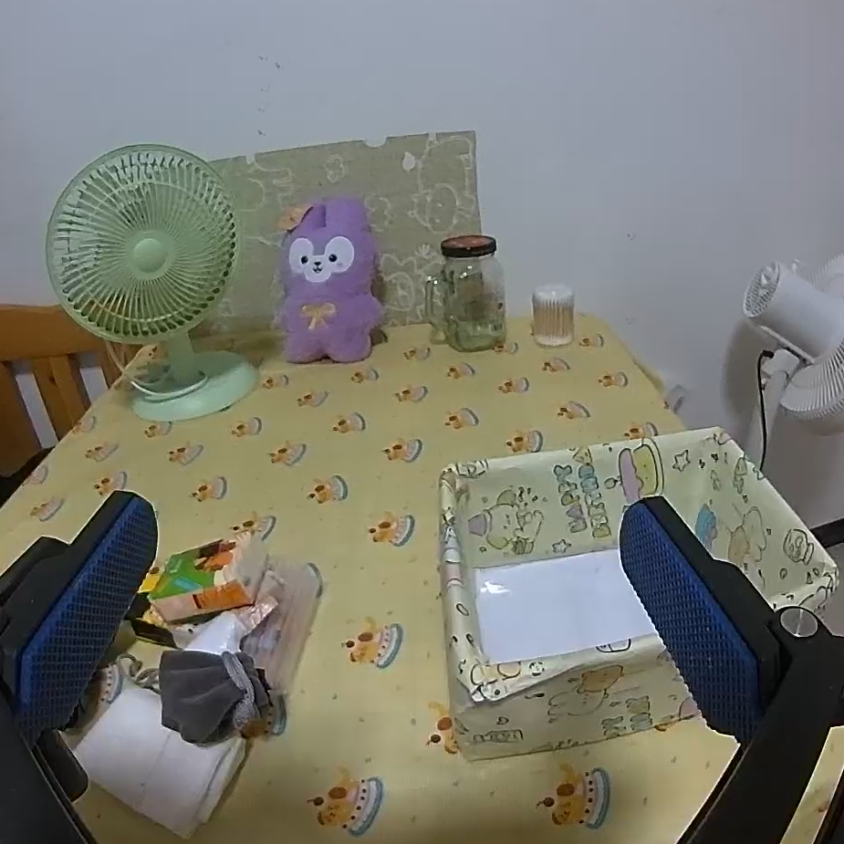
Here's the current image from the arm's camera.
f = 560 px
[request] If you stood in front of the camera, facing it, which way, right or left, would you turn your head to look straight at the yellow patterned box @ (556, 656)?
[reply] left
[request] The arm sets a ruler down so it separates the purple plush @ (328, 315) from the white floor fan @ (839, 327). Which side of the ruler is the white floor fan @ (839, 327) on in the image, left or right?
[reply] right
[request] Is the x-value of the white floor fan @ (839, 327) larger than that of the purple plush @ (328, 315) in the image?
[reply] yes
